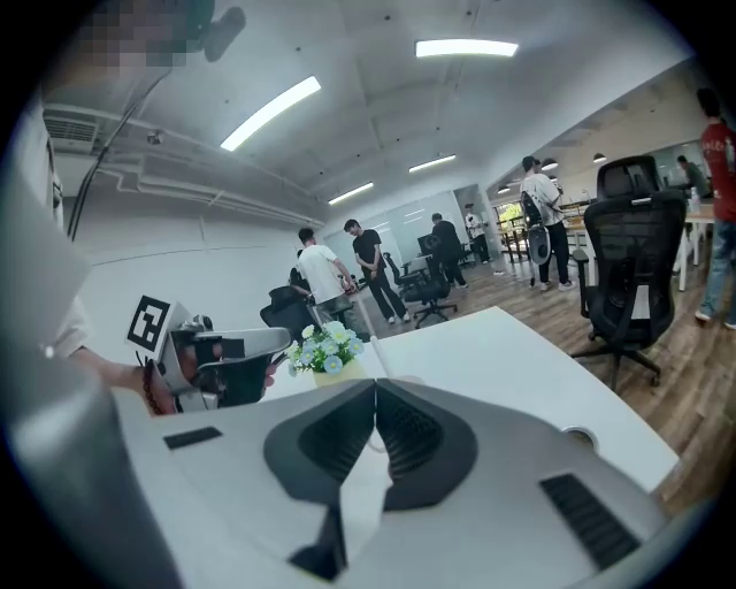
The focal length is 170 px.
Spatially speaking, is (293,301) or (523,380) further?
(293,301)

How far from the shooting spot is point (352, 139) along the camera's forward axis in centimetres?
309.0

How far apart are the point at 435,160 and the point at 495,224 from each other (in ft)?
8.625

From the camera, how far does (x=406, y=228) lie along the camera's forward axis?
5.101m

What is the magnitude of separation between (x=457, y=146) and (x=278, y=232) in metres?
5.833

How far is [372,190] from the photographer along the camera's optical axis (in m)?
5.012

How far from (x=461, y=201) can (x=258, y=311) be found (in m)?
6.021

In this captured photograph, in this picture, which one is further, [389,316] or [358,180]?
[358,180]

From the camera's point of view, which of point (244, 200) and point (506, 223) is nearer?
point (244, 200)

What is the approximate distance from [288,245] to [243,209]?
5.174 feet

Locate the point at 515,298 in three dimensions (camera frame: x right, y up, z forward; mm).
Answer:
(1906, -67, 1933)

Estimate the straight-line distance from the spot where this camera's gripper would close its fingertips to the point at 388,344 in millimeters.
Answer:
500

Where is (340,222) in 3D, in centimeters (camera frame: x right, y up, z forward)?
(-101.6, 228.6, 531.8)

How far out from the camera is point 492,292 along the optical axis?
2416mm

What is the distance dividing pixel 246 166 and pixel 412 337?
13.218 feet

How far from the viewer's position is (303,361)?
338mm

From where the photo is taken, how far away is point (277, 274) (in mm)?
3506

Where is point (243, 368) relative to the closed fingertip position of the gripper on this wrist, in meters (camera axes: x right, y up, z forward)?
(-0.143, -0.035, 0.059)

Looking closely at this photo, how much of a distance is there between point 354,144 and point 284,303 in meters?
4.028

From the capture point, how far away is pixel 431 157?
4.490 meters

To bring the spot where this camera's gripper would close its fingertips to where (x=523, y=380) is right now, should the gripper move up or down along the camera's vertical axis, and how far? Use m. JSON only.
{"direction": "down", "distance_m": 0.108}

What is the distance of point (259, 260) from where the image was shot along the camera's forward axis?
10.102 feet

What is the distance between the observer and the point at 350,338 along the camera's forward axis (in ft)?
1.211

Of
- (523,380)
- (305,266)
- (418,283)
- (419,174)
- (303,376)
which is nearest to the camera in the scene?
(523,380)

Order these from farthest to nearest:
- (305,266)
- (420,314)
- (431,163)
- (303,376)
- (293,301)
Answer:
1. (431,163)
2. (420,314)
3. (305,266)
4. (293,301)
5. (303,376)

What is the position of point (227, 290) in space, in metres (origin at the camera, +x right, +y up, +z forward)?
(-2.311, 0.049, 2.294)

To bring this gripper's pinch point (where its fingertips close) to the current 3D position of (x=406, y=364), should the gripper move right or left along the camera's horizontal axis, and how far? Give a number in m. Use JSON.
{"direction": "right", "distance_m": 0.098}
